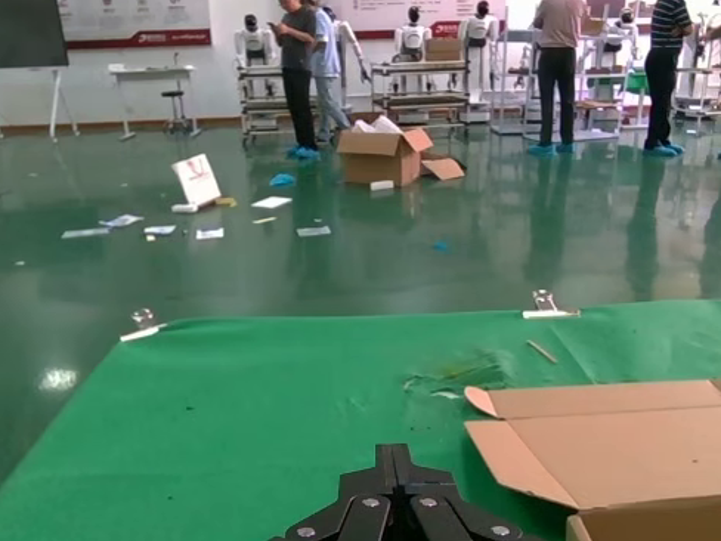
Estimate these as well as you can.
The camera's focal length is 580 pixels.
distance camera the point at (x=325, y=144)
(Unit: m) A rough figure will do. About 5.29 m
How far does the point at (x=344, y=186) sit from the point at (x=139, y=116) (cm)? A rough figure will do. About 303 cm
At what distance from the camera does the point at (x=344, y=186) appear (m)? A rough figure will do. About 4.27 m
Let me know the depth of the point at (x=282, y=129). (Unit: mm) About 5725 mm
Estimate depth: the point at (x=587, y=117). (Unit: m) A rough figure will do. About 5.38 m
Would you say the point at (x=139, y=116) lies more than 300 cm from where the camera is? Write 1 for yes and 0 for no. 1
